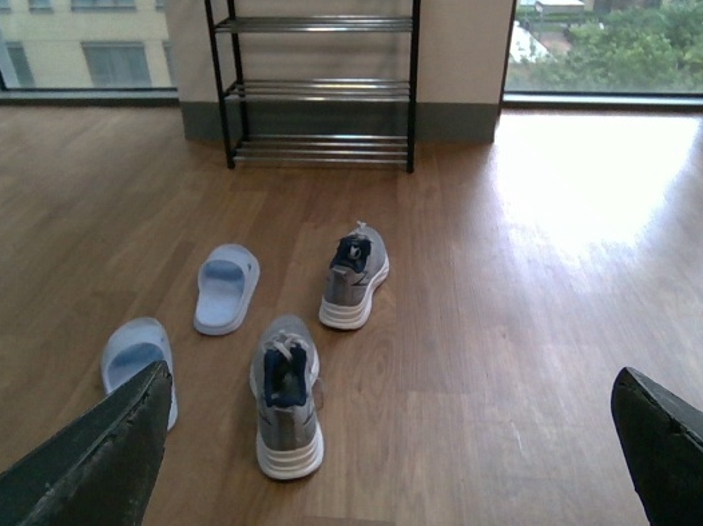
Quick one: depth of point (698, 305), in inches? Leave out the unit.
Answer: 37.9
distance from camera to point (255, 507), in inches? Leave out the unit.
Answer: 25.5
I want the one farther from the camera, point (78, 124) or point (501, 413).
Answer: point (78, 124)
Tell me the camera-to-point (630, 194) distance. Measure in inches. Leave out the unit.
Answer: 53.0
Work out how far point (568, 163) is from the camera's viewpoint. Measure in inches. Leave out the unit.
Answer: 59.6
